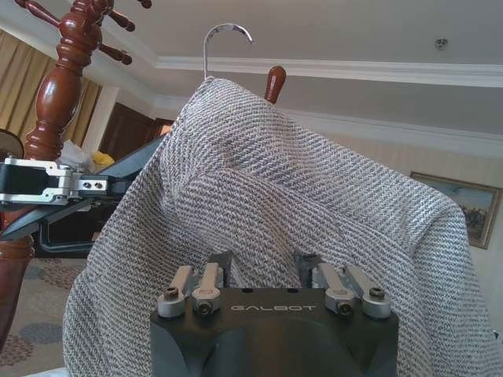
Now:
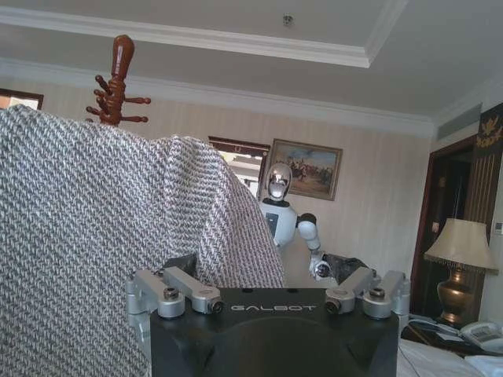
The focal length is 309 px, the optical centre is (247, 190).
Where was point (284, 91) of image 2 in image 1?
[427, 121]
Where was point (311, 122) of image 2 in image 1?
[460, 155]
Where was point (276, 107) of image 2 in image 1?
[416, 138]
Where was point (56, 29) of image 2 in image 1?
[216, 70]
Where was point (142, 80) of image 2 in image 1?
[279, 111]
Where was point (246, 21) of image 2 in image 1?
[391, 49]
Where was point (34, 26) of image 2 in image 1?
[199, 69]
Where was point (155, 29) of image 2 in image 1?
[297, 64]
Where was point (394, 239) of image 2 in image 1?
out of view
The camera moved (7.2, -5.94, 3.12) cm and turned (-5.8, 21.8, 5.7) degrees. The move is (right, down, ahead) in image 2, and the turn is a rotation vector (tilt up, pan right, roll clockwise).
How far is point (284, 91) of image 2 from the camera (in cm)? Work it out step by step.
Match in image 1: (427, 121)
Lens distortion: small
Corrected for the turn = (427, 121) rotated by (5.8, -21.8, -5.7) degrees = (288, 87)
Parallax in x = 288 - 284 = 4 px, too small to triangulate
Depth ~ 348.2 cm
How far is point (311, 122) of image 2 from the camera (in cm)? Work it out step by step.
Match in image 1: (460, 155)
Lens distortion: small
Corrected for the turn = (460, 155) rotated by (5.8, -21.8, -5.7) degrees = (314, 118)
Parallax in y = 118 - 122 = -4 px, too small to triangulate
Depth ~ 364.7 cm
